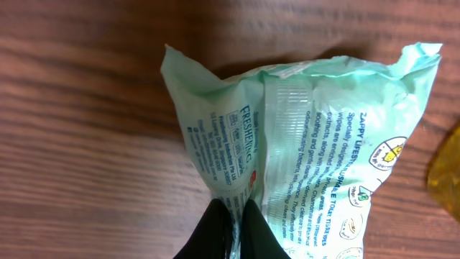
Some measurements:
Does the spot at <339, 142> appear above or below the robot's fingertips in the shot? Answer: above
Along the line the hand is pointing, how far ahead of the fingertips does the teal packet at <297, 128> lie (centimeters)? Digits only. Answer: 0.9
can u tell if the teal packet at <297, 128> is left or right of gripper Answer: right
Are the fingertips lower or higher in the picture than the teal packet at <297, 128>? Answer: lower
